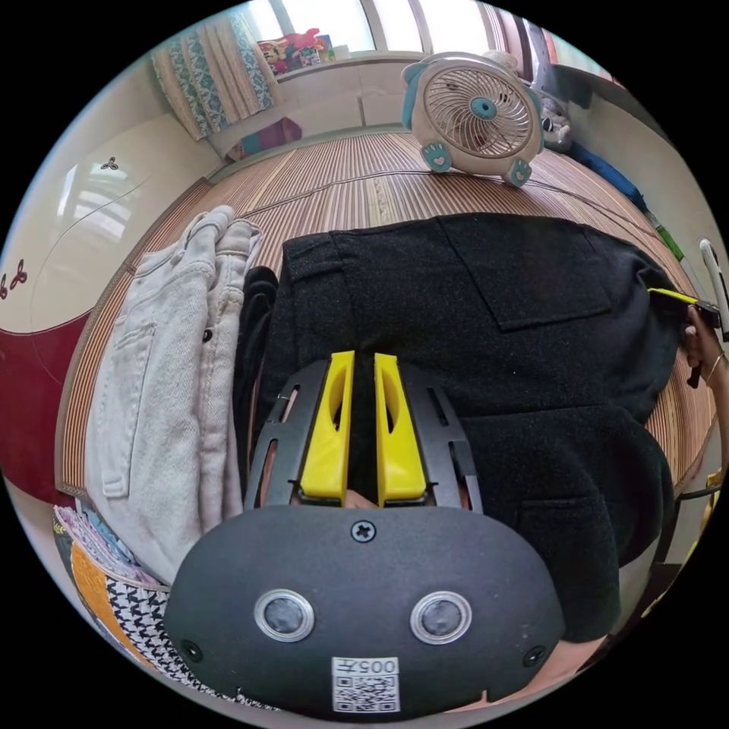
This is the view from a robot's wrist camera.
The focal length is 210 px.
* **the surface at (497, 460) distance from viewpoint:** 13.5 centimetres
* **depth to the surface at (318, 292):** 22.4 centimetres
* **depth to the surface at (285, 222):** 33.9 centimetres
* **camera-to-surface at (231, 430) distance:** 13.4 centimetres
